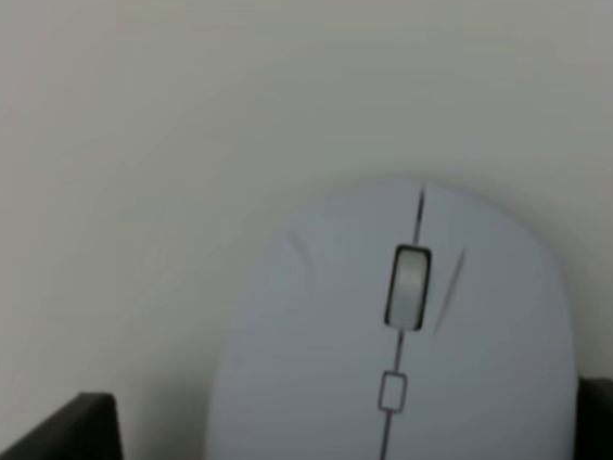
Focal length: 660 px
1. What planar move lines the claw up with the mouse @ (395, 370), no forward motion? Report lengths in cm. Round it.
1 centimetre to the right, then 1 centimetre up
